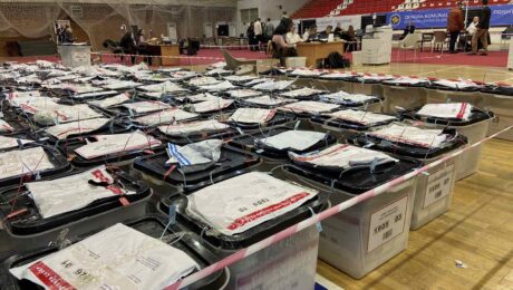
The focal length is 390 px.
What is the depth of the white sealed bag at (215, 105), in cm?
272.7
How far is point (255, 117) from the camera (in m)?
2.367
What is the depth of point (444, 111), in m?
2.414
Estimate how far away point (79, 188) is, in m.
1.272
